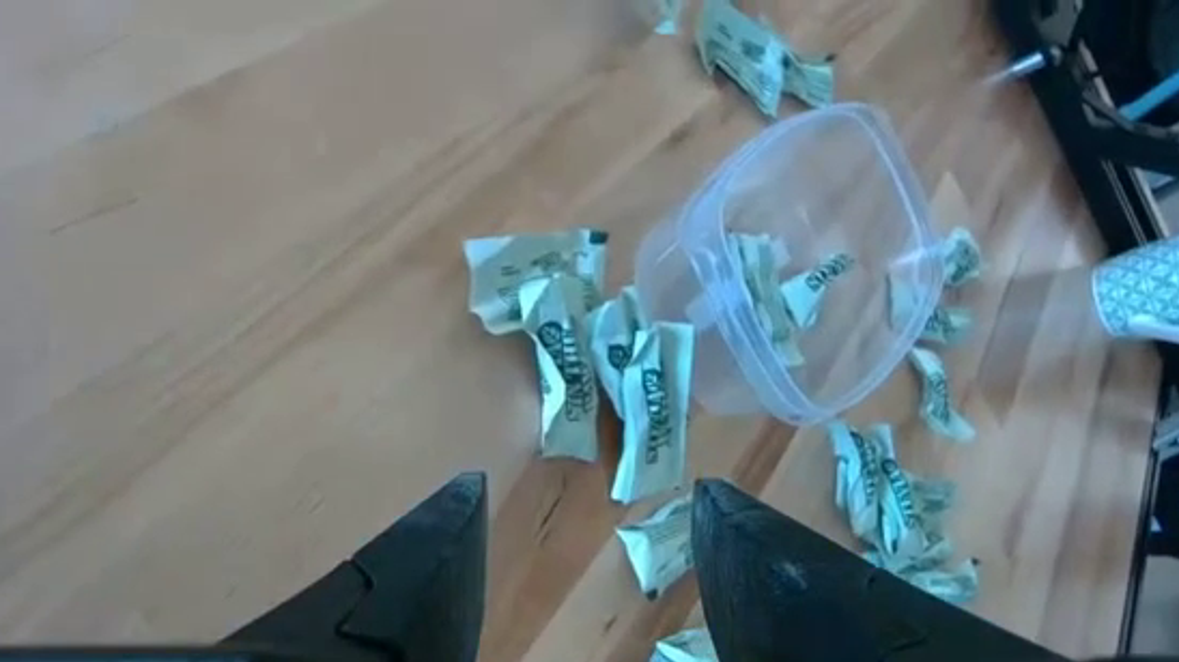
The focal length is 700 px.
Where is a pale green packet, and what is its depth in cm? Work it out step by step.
Pixel: (554, 297)
Opposite edges: (548, 277), (574, 456)
Size in pixels = sqrt((574 - 548)^2 + (456 - 277)^2) = 181 px
Real size ≈ 5.7 cm
Depth = focal length * real size / size in pixels = 700 * 5.7 / 181 = 22.0 cm
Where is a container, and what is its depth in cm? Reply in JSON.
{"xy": [816, 185], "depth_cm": 34.2}
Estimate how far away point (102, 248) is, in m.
0.16
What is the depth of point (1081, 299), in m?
0.54
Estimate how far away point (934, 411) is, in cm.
34.8
